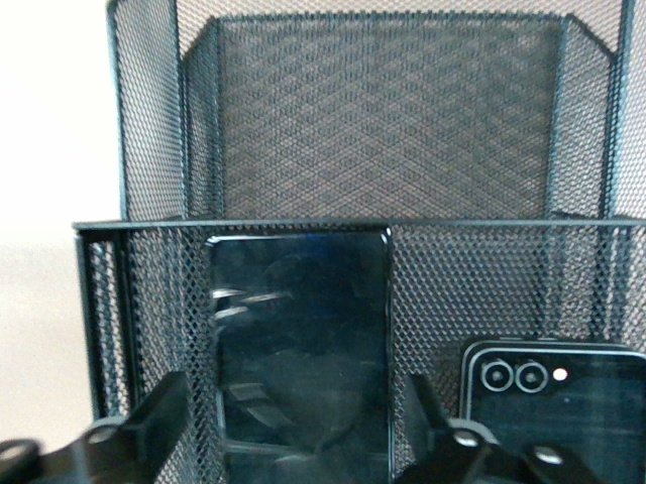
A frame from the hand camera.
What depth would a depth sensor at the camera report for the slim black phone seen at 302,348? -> about 15.9 centimeters
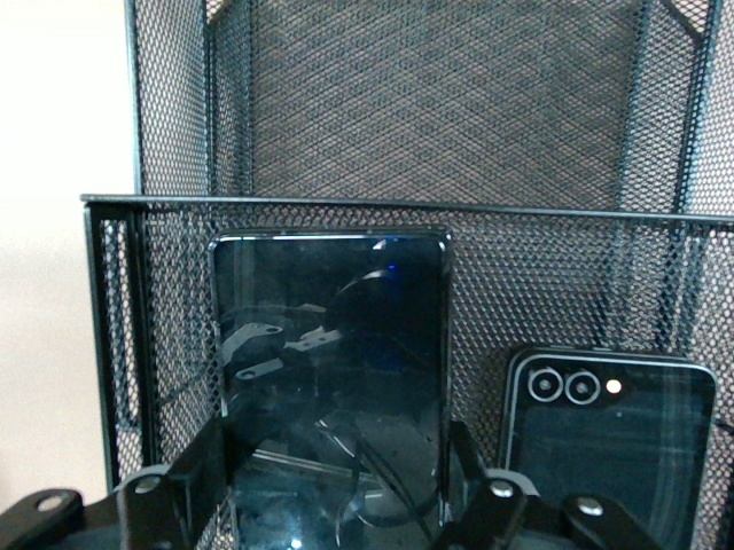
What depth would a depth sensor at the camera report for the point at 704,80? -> about 20.9 centimeters
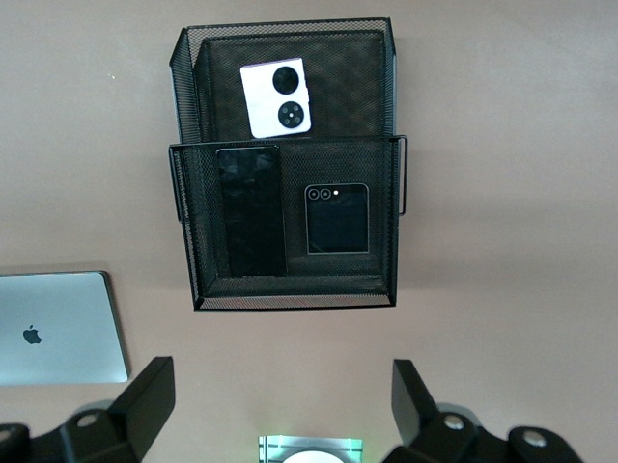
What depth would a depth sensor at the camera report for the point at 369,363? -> about 64.5 centimeters
